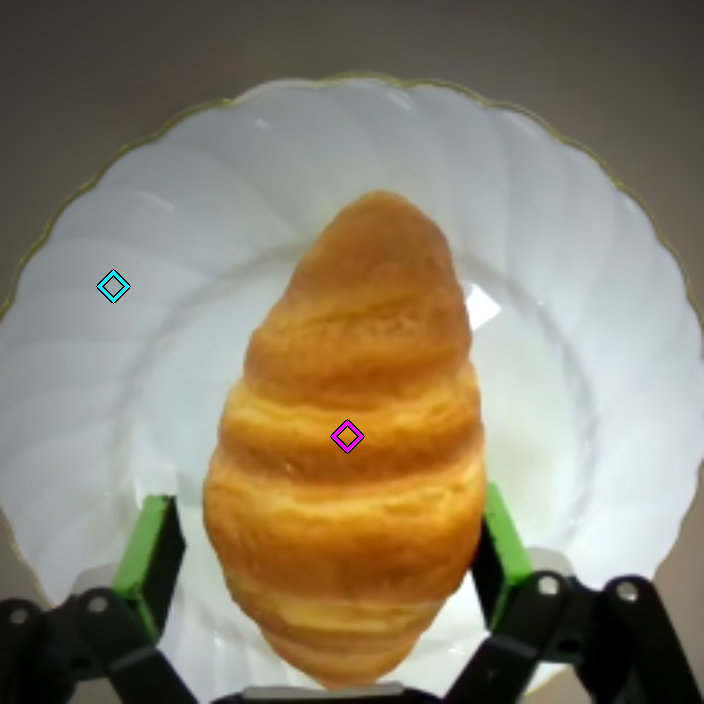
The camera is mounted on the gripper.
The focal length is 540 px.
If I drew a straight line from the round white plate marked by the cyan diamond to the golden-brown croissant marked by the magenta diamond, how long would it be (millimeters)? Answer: 70
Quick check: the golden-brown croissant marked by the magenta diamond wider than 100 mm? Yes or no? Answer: no
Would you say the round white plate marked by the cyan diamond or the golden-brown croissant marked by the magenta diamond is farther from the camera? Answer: round white plate
